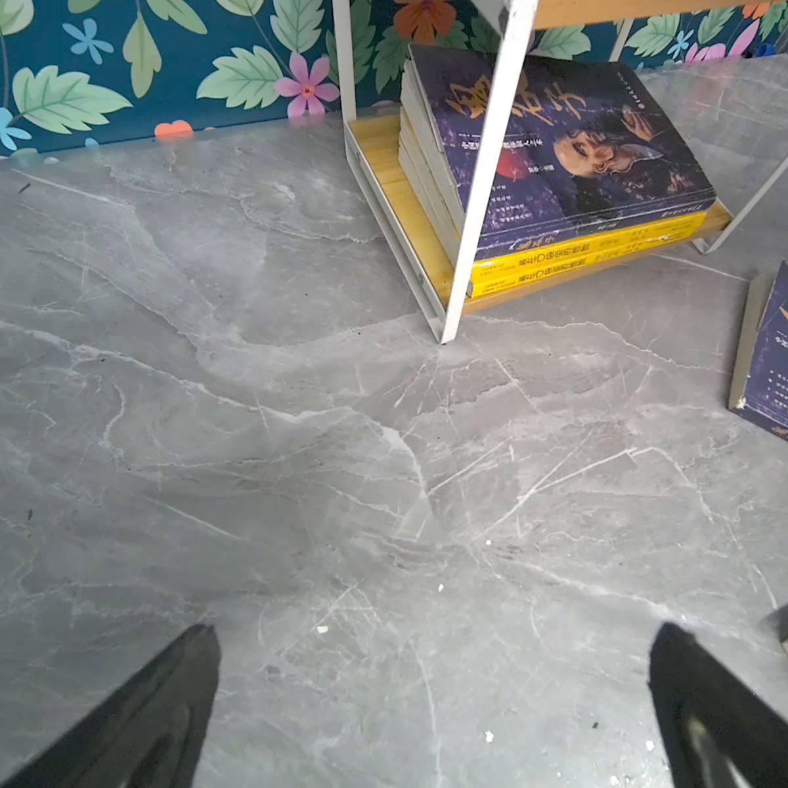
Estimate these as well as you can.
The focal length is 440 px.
Q: Which way, right or left, is the wrong direction to pan the camera to centre the outermost navy book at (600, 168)?
A: left
Q: Stitching this image onto the right end of a panorama, would the outermost navy book sit nearer the stitch line than the far edge?
A: no
